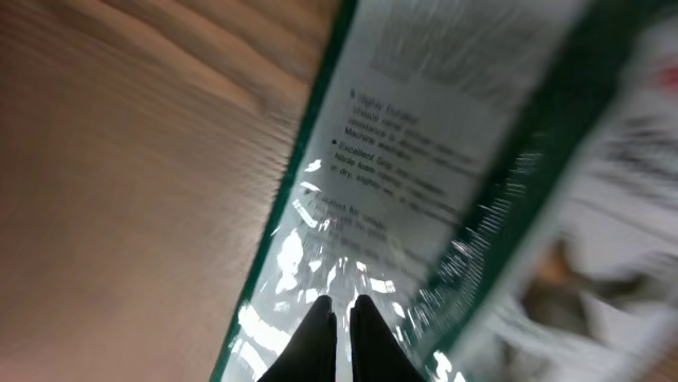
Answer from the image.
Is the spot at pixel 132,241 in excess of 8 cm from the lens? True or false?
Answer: True
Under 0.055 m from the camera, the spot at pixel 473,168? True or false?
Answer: False
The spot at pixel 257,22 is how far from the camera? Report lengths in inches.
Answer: 4.0 in
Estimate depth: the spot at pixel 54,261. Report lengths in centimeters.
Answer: 14.3 cm
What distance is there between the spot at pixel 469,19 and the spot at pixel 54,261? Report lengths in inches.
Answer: 7.0 in
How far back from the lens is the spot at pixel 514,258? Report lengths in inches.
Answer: 3.9 in
